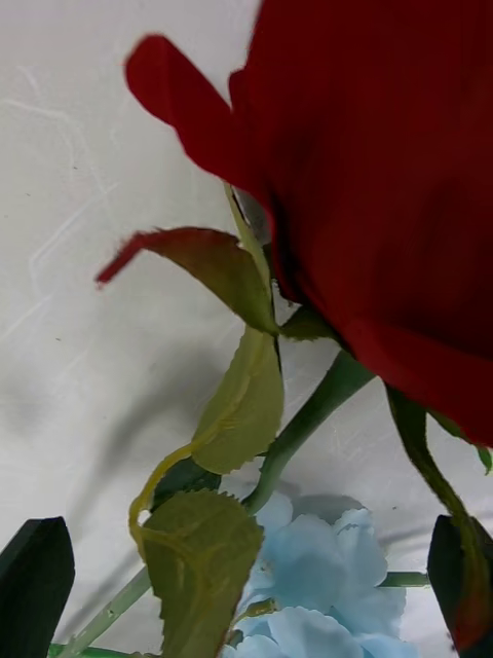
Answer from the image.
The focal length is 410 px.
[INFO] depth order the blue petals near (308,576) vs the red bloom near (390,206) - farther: blue petals
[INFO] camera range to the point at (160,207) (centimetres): 8.7
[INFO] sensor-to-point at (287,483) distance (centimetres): 14.4
